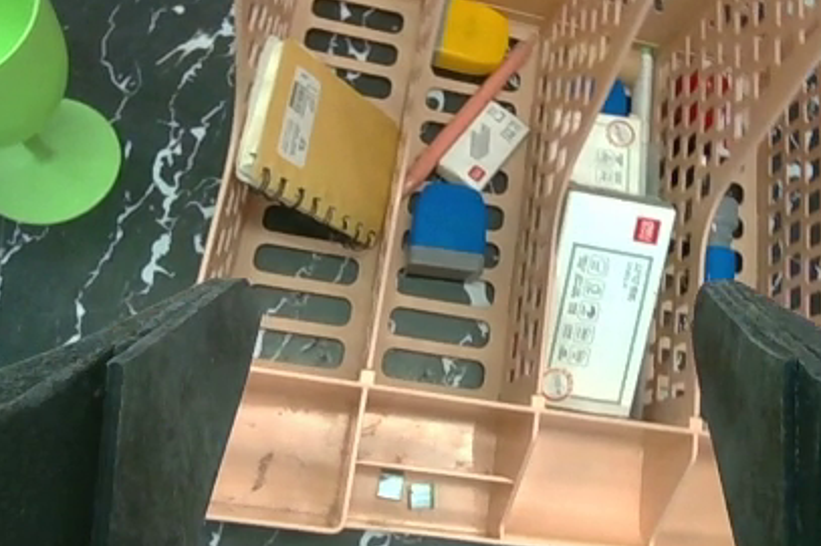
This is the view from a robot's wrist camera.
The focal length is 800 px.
**Should a hand pushing the notebook toward the gripper rest on its left side, camera's view?
A: no
B: yes**
B

**If the gripper's lateral error is its position minus the notebook's, with rightward positive in the camera view, is that error negative or positive?
A: negative
B: positive**
B

